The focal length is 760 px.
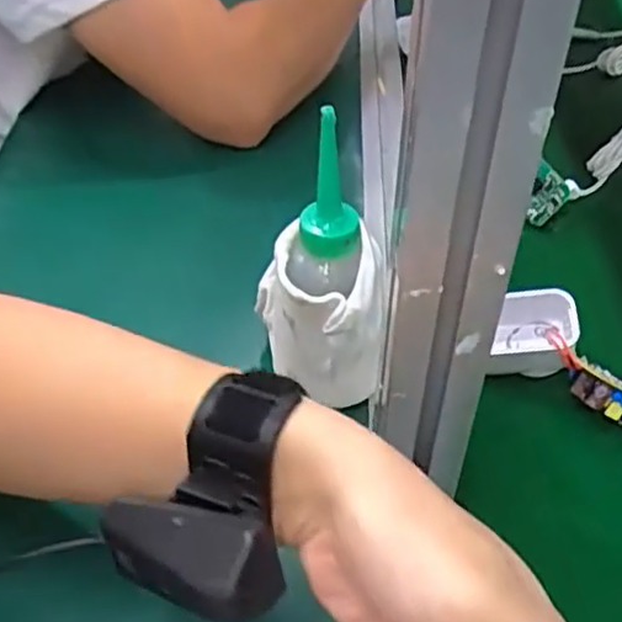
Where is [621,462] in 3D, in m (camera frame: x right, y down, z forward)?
(0.180, 0.088, 0.425)

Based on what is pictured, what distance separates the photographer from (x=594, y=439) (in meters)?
0.439

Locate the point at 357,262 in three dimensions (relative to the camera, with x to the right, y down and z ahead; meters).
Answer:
(0.024, -0.024, 0.383)

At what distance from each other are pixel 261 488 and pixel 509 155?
14.0 centimetres

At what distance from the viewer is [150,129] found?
2.109 feet

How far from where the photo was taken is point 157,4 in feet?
1.865

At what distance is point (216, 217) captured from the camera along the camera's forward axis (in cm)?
67.8

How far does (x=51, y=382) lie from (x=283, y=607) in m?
0.144

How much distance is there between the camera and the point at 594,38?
0.803 metres

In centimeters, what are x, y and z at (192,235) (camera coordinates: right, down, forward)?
(-10.5, -6.6, 69.0)

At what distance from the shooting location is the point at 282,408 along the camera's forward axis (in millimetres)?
275

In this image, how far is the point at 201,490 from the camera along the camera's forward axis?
274 millimetres

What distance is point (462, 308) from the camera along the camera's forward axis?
280 millimetres

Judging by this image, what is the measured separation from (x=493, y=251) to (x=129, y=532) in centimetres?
16.3

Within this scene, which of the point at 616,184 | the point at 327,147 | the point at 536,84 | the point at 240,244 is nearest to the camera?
the point at 536,84

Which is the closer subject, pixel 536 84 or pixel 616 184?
pixel 536 84

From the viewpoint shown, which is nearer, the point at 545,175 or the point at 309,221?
the point at 309,221

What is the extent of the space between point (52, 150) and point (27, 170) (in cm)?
2.7

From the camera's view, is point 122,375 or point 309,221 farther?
point 309,221

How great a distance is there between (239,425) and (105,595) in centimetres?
12.6

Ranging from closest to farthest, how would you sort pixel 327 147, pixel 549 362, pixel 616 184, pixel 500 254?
pixel 500 254 < pixel 327 147 < pixel 549 362 < pixel 616 184

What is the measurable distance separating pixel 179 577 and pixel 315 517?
5.0 cm

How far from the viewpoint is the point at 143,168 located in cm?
64.2
